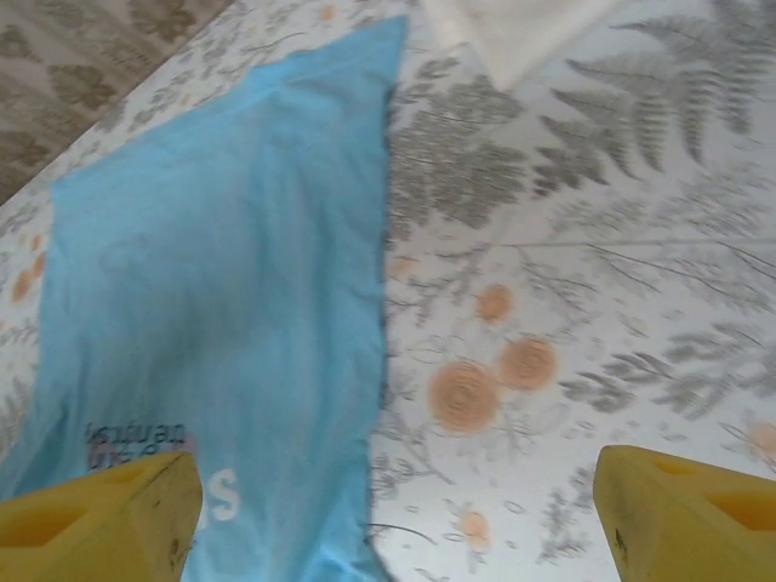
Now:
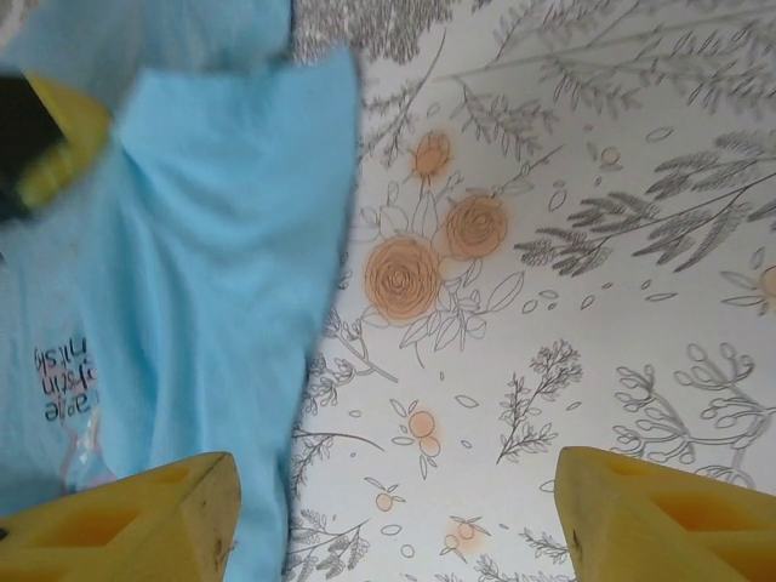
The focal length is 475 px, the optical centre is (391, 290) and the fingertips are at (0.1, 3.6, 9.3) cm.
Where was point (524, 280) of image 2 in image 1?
[566, 411]
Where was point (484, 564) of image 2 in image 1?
out of view
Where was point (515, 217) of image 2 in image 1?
[561, 361]
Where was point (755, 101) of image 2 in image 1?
[742, 302]
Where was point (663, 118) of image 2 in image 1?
[676, 303]
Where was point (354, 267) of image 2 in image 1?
[421, 383]
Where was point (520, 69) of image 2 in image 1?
[568, 249]
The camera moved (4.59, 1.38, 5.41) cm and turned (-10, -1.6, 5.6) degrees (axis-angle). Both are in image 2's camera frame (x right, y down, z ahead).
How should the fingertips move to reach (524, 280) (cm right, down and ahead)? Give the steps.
Match in image 1: (566, 411)
Lens distortion: small
Without the rotation = (566, 411) rotated by (10, 1.6, -5.6) degrees = (583, 309)
Parallax in x = 583 - 524 = 59 px
Pixels from centre = 583 - 391 = 192 px
Depth = (focal length × move right - pixels from centre × move ahead) / parallax = (475 × 4.59 - 192 × 5.41) / 59 = (2180.25 - 1038.72) / 59 = 1141.53 / 59 = 19.3 cm
Right of the camera = (x - centre x) × depth / focal length = (524 - 391) × 19.3 / 475 = 5.4 cm
Down from the camera = (y - centre y) × depth / focal length = (280 - 290) × 19.3 / 475 = -0.4 cm
From the fingertips = (right, down, depth) - fingertips = (5.4, -0.4, 19.3) - (0.1, 3.6, 9.3) = (5.3, -4.0, 10.0) cm
Would closing now pinch that exact spot? no
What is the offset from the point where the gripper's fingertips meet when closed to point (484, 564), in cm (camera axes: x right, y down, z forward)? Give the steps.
Match in image 1: out of view, so can't triangulate
Depth ≈ 19.0 cm
Right of the camera ≈ 3.8 cm
Down from the camera ≈ 11.1 cm
From the fingertips = (right, down, depth) - fingertips = (3.8, 11.1, 19.0) - (0.1, 3.6, 9.3) = (3.7, 7.5, 9.7) cm
Would closing now pinch that exact spot? no
